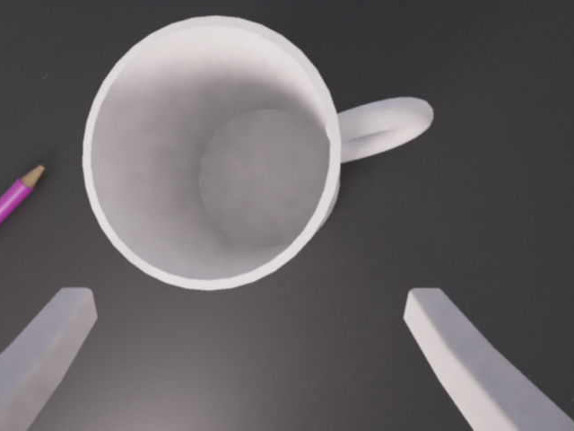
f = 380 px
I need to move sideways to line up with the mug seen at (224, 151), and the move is 1.6 cm to the left.
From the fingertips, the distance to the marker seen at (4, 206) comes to 22.3 cm.
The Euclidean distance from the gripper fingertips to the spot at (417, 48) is 17.5 cm.
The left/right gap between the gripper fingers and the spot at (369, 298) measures 6.8 cm to the right.
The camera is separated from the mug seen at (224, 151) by 22.8 cm.
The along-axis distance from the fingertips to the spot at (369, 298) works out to 8.2 cm.
